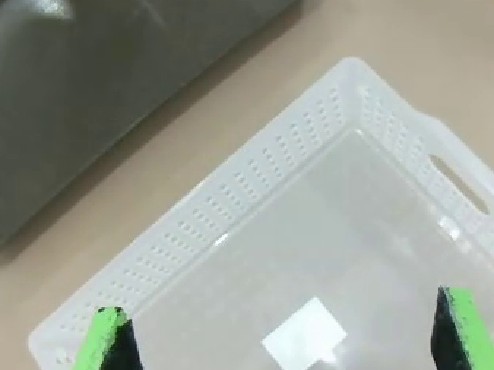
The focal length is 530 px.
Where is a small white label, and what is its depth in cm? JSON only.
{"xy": [306, 341], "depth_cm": 36.3}
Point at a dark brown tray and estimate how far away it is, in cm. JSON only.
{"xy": [46, 66], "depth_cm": 46.3}
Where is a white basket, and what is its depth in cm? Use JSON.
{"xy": [351, 139], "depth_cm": 39.7}
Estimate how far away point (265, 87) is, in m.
0.423
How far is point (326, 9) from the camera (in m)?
0.434
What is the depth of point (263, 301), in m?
0.375
